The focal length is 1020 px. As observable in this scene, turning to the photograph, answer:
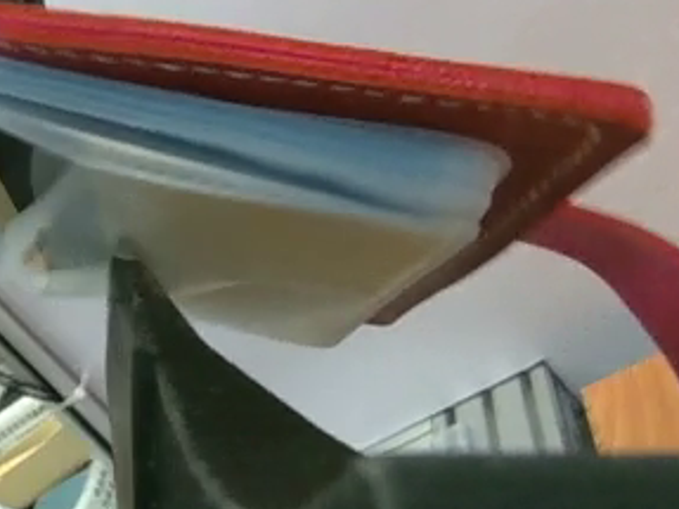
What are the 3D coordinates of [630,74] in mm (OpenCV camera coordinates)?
(166, -108, 656)

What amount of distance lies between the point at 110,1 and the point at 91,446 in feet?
1.187

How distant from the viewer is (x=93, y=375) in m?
0.785

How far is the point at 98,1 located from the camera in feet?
2.094

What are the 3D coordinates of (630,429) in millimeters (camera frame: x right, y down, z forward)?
(163, 100, 673)

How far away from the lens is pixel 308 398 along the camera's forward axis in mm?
791

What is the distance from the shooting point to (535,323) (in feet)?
2.453

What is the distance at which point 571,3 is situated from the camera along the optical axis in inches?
24.97

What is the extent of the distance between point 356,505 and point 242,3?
0.626 meters

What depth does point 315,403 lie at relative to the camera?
792 millimetres

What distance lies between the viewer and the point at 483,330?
0.754 m

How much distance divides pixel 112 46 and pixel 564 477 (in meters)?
0.080

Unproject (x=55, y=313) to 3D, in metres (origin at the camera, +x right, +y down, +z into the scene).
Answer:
(-0.214, 0.047, 0.758)

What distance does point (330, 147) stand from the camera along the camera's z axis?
0.113 meters

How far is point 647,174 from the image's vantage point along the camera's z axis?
68.7 centimetres

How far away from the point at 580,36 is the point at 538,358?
23.1 centimetres

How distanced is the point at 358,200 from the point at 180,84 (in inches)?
0.95
